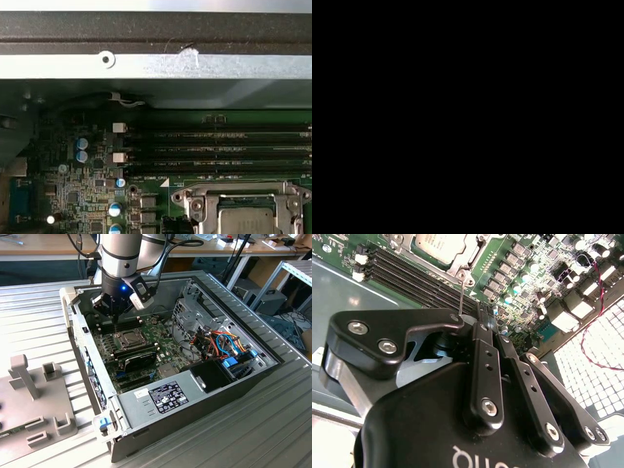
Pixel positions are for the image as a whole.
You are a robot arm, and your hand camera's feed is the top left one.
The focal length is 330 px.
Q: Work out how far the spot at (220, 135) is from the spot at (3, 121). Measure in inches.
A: About 5.8 inches.
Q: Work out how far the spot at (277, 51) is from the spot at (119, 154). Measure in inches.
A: About 5.8 inches.
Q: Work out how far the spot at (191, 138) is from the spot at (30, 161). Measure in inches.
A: About 4.7 inches.
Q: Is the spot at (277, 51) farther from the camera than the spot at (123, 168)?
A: No.
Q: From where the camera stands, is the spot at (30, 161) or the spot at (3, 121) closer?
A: The spot at (3, 121).
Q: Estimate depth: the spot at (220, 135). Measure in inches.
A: About 9.5 inches.
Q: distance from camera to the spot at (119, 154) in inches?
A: About 8.7 inches.
